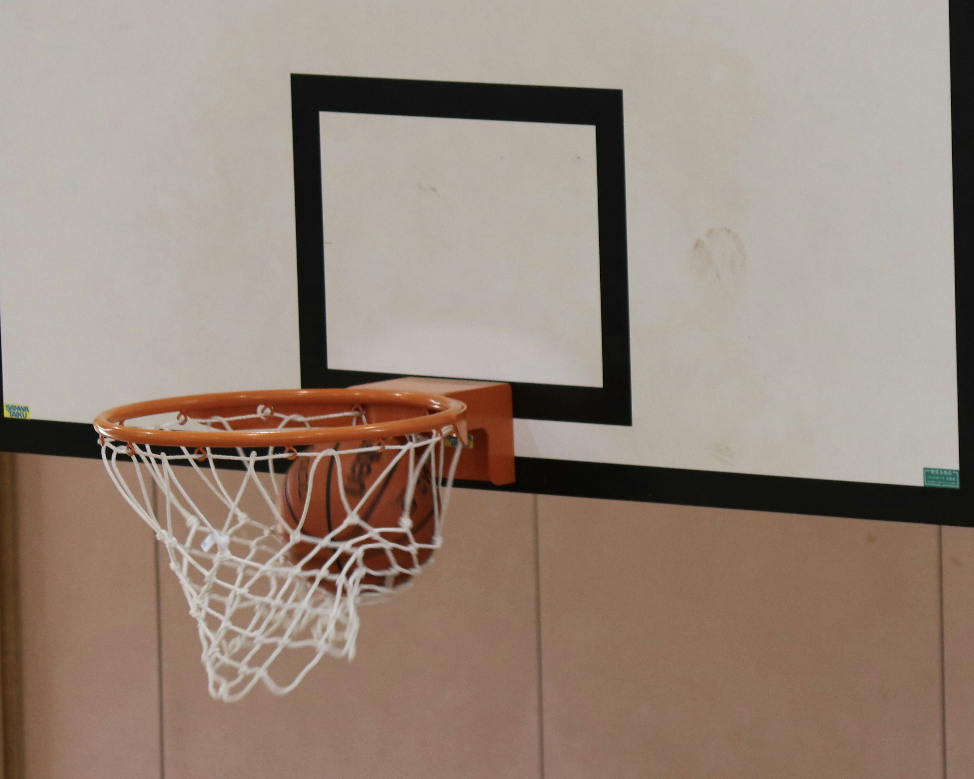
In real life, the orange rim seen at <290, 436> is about 0.50m long.
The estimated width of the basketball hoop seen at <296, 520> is 0.41m.
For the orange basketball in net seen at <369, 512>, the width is 0.23m.
